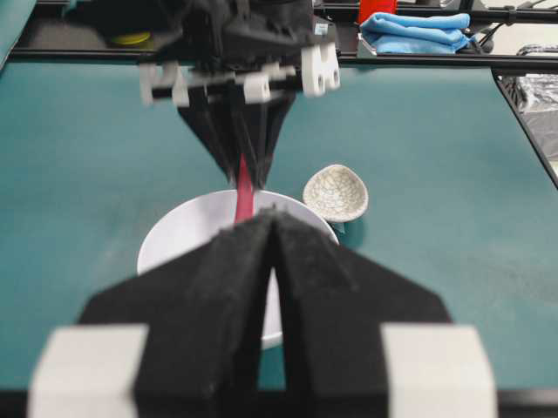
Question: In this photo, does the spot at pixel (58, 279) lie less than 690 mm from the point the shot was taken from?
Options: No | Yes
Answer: Yes

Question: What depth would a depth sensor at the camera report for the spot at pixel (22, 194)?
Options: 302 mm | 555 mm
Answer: 555 mm

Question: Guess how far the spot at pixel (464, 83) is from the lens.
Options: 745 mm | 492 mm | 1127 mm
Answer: 745 mm

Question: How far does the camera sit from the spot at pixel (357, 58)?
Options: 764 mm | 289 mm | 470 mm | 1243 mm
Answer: 764 mm

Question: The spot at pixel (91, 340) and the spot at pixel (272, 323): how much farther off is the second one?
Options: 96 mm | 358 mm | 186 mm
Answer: 358 mm

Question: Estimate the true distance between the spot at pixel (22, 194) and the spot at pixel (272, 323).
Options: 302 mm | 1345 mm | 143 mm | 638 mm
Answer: 302 mm

